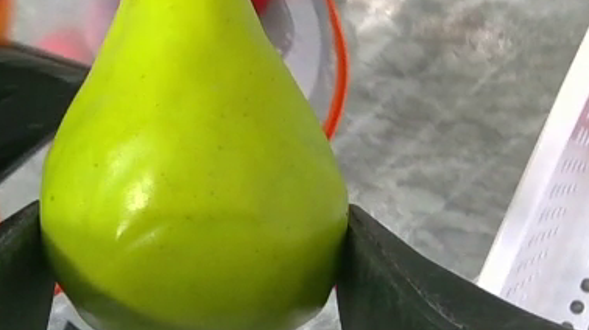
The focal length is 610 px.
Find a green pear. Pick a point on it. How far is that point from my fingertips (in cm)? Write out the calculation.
Where the fingertips would meet: at (194, 217), depth ≈ 14.9 cm
Green pear: at (195, 203), depth ≈ 10.8 cm
Ahead = object depth - fingertip depth = 10.8 - 14.9 = -4.1 cm
Right of the fingertips ≈ 0.2 cm
Down from the fingertips ≈ -0.8 cm
Straight-line distance = sqrt(ahead^2 + right^2 + down^2) = sqrt((-4.1)^2 + 0.2^2 + (-0.8)^2) = 4.2 cm
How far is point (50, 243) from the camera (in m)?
0.12
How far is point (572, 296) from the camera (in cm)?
29.5
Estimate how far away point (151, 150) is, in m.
0.11
